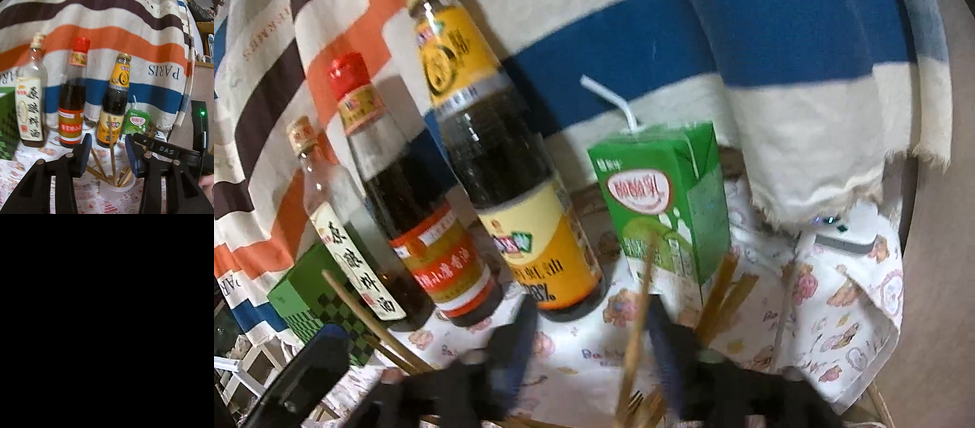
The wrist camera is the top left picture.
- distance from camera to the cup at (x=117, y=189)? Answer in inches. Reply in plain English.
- From the viewpoint of this photo, the cup at (x=117, y=189) is 7.0 in away.
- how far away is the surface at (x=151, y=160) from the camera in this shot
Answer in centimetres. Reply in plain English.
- The depth of the surface at (x=151, y=160) is 6.6 cm.
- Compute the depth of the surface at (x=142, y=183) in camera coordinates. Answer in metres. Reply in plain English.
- The surface at (x=142, y=183) sits 0.274 m from the camera.
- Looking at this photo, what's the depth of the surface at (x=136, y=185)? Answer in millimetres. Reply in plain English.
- From the lens, the surface at (x=136, y=185) is about 275 mm away.
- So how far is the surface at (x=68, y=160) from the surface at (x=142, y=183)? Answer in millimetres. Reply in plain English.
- Between the surface at (x=68, y=160) and the surface at (x=142, y=183), the distance is 355 mm.
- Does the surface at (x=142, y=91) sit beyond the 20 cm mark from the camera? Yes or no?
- yes
